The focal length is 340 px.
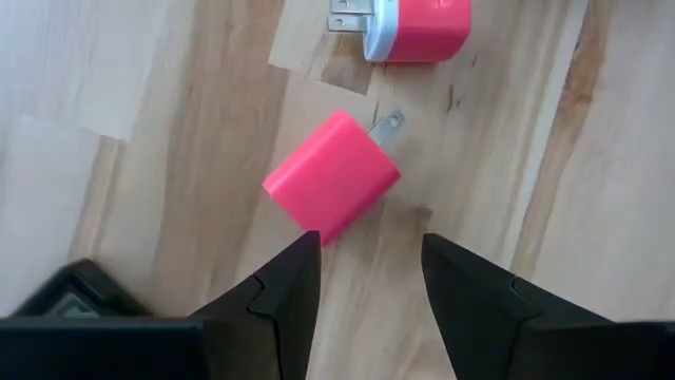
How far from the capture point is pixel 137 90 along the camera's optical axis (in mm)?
146

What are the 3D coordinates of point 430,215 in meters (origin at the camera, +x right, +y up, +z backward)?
(0.044, -0.011, -0.165)

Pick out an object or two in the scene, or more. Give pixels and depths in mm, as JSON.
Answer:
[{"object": "pink charger block", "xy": [332, 175], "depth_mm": 123}, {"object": "table", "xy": [158, 126], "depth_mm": 147}]

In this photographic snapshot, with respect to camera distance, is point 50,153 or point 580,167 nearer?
point 50,153

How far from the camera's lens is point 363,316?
162 mm

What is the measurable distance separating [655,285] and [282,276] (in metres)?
0.21

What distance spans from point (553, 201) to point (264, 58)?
157 millimetres

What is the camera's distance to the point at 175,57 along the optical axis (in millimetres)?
147

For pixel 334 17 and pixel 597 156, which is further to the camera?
pixel 597 156

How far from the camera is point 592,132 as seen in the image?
17.4cm

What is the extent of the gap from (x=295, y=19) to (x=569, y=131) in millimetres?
146

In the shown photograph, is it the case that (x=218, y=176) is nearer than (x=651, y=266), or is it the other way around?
(x=218, y=176)

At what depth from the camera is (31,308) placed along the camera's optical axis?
0.432 feet

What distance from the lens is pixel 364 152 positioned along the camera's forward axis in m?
0.12

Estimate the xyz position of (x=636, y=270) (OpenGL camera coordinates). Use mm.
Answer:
(158, -42, -180)

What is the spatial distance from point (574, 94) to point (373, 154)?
12.2 centimetres

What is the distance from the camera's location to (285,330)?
0.212ft

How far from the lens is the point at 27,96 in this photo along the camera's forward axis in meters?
0.14
